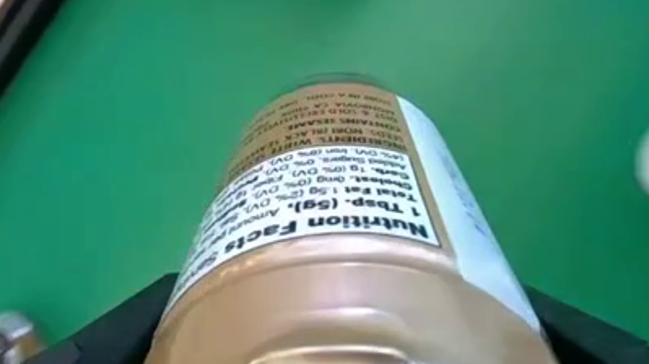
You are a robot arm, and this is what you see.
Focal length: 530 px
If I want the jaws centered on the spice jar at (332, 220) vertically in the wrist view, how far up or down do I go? Up 2.9 centimeters
